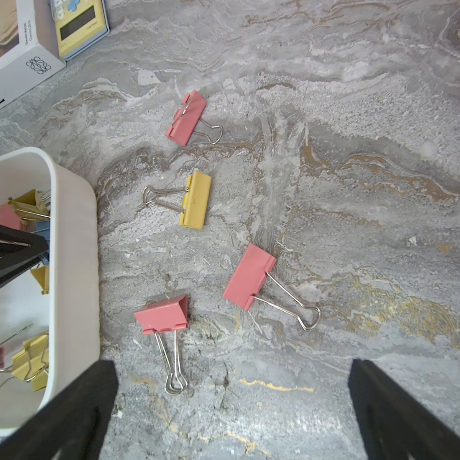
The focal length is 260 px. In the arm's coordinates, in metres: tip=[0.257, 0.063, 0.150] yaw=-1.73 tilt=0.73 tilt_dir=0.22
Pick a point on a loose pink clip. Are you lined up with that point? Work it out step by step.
Loose pink clip: pixel (250, 277)
Spot straight below the gripper: (287, 321)
Error right in the picture ≈ -0.030 m
Error up in the picture ≈ 0.035 m
Picture right, in the arm's axes = (cos(yaw), sin(yaw)) = (cos(-1.73), sin(-1.73)) = (-0.159, -0.987)
Picture up, in the arm's axes = (-sin(yaw), cos(yaw)) = (0.987, -0.159)
Move = error right × picture right + error up × picture up = -0.030 × (-0.159, -0.987) + 0.035 × (0.987, -0.159) = (0.039, 0.024) m
Target = tip + move = (0.257, 0.063) + (0.039, 0.024) = (0.296, 0.087) m
Distance to move = √(0.039² + 0.024²) = 0.046 m
Lined up (within 0.02 m)? 0.046 ≥ 0.02, so no
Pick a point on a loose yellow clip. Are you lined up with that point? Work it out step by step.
Loose yellow clip: pixel (196, 199)
Spot straight below the gripper: (287, 321)
Error right in the picture ≈ -0.083 m
Error up in the picture ≈ 0.105 m
Picture right, in the arm's axes = (cos(yaw), sin(yaw)) = (cos(-1.73), sin(-1.73)) = (-0.159, -0.987)
Picture up, in the arm's axes = (-sin(yaw), cos(yaw)) = (0.987, -0.159)
Move = error right × picture right + error up × picture up = -0.083 × (-0.159, -0.987) + 0.105 × (0.987, -0.159) = (0.117, 0.065) m
Target = tip + move = (0.257, 0.063) + (0.117, 0.065) = (0.374, 0.128) m
Distance to move = √(0.117² + 0.065²) = 0.134 m
Lined up (within 0.02 m)? 0.134 ≥ 0.02, so no
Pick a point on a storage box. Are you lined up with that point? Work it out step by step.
Storage box: pixel (76, 259)
Spot straight below the gripper: (287, 321)
Error right in the picture ≈ -0.201 m
Error up in the picture ≈ 0.051 m
Picture right, in the arm's axes = (cos(yaw), sin(yaw)) = (cos(-1.73), sin(-1.73)) = (-0.159, -0.987)
Picture up, in the arm's axes = (-sin(yaw), cos(yaw)) = (0.987, -0.159)
Move = error right × picture right + error up × picture up = -0.201 × (-0.159, -0.987) + 0.051 × (0.987, -0.159) = (0.082, 0.190) m
Target = tip + move = (0.257, 0.063) + (0.082, 0.190) = (0.339, 0.253) m
Distance to move = √(0.082² + 0.190²) = 0.207 m
Lined up (within 0.02 m)? 0.207 ≥ 0.02, so no
